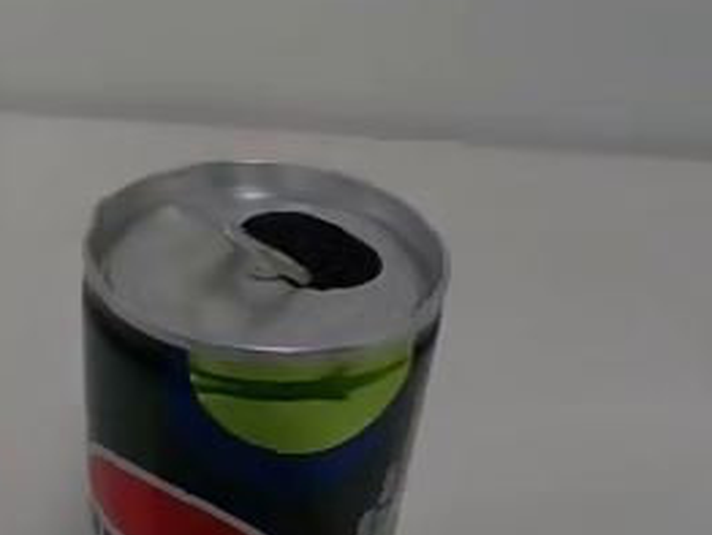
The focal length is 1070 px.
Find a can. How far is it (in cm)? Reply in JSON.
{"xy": [262, 479], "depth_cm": 14.5}
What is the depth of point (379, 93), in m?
0.418
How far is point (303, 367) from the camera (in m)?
0.134
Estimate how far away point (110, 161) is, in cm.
40.2
